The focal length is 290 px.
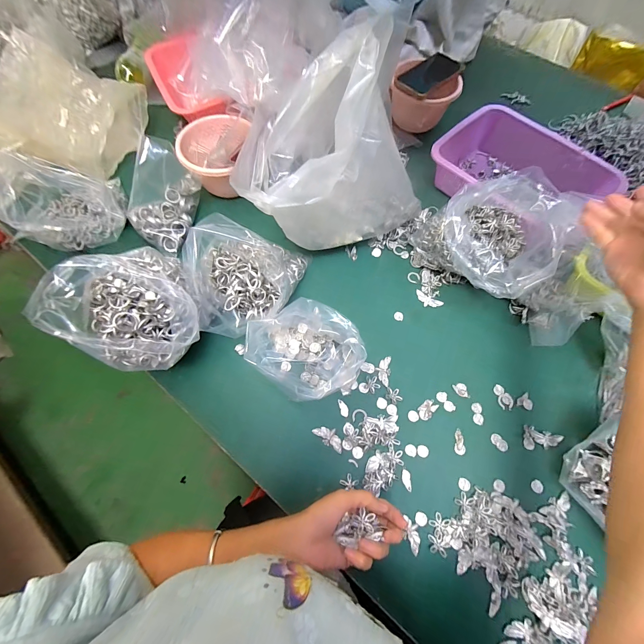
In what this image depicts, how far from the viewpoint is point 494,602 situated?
34.7cm

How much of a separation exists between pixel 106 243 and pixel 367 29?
51.9 centimetres

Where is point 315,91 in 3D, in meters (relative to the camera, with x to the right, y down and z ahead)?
(-0.008, -0.285, 0.362)

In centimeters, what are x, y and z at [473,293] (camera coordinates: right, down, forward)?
(26.3, -5.0, 51.2)

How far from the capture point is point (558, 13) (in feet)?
4.236

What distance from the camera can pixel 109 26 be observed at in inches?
27.62

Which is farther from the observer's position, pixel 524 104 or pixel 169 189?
pixel 524 104

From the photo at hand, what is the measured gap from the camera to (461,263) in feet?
1.295

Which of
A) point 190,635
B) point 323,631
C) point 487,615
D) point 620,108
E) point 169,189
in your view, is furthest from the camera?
point 620,108

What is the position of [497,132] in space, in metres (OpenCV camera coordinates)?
(0.360, -0.389, 0.603)

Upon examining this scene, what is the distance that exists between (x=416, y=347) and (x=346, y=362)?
5.21 inches

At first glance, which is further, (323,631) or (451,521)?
(451,521)

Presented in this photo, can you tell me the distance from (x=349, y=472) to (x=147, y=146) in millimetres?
552

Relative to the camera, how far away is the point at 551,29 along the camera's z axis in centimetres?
121.3

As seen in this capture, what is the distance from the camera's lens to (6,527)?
0.814 m

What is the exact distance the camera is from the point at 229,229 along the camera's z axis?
406 millimetres

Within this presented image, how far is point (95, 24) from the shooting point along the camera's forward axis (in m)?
0.692

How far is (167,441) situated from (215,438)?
84.3 cm

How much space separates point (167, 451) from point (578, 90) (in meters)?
1.662

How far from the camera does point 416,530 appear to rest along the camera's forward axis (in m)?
0.372

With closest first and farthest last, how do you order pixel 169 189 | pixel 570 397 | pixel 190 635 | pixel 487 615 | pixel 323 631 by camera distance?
pixel 190 635, pixel 323 631, pixel 487 615, pixel 570 397, pixel 169 189

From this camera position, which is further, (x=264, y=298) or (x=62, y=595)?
(x=264, y=298)

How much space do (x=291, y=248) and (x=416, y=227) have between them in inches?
9.17
